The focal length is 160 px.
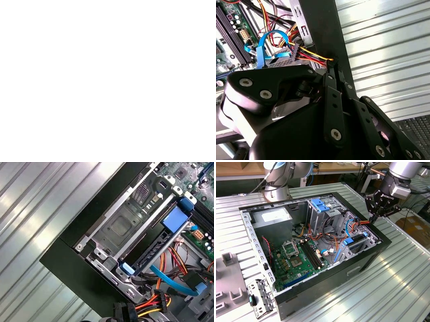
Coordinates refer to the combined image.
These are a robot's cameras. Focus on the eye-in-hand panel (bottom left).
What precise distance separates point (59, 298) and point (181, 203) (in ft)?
1.02

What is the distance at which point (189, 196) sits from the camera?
0.623 ft

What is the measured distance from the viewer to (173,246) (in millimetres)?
324

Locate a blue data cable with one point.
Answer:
[170,281]

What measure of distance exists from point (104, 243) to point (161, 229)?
17.0cm

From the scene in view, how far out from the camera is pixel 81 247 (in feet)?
0.61

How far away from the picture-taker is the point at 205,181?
1.054 ft

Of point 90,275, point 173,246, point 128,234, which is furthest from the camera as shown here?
point 128,234

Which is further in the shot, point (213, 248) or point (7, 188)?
point (7, 188)

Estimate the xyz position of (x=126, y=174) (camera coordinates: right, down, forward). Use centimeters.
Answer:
(2.2, -7.5, 18.0)

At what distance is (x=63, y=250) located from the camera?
18.1cm

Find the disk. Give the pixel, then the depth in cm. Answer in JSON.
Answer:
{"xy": [154, 249], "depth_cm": 19.8}

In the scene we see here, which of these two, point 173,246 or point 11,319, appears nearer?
point 173,246

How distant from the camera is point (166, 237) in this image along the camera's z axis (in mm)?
196

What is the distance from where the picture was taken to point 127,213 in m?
0.35

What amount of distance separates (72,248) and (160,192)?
0.470 ft

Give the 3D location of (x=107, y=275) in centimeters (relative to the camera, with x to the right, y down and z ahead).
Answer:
(0.0, 3.9, 18.3)

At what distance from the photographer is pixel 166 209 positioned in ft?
0.64

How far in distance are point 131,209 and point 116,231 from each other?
2.31 inches
